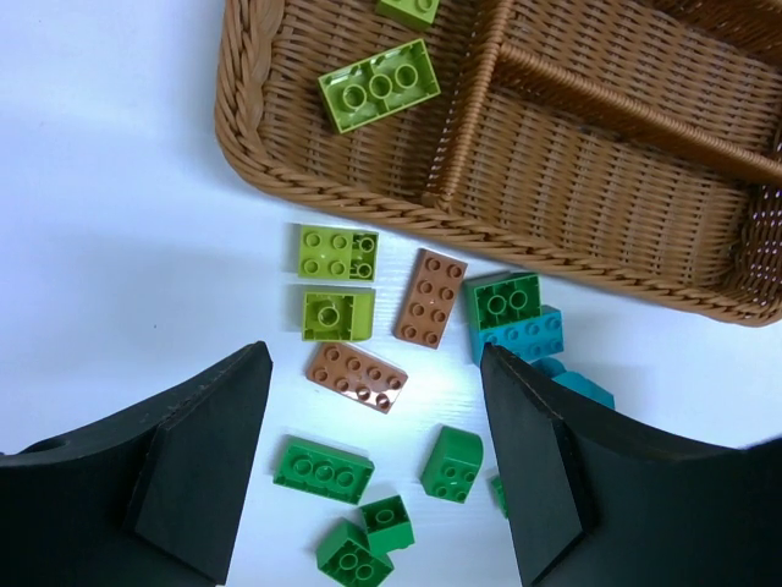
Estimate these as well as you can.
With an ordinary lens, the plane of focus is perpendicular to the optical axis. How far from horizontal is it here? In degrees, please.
18
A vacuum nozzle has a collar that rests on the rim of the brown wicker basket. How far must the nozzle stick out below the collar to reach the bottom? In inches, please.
2
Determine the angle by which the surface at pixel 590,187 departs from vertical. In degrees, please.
90
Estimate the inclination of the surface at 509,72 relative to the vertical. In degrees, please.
2
